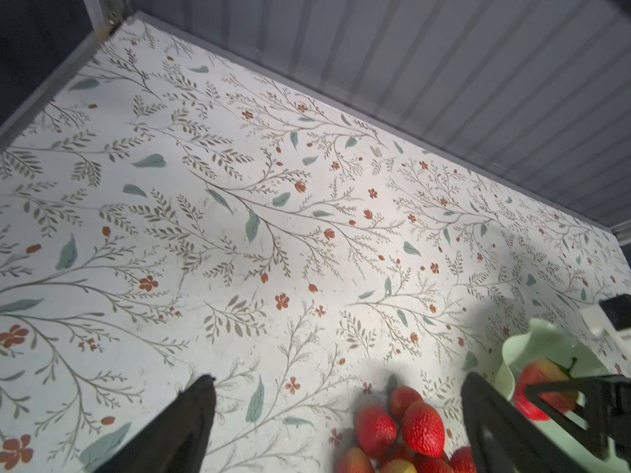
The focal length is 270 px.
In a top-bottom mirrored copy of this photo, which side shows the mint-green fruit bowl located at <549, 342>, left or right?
Right.
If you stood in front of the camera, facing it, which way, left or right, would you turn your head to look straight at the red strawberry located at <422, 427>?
Left.
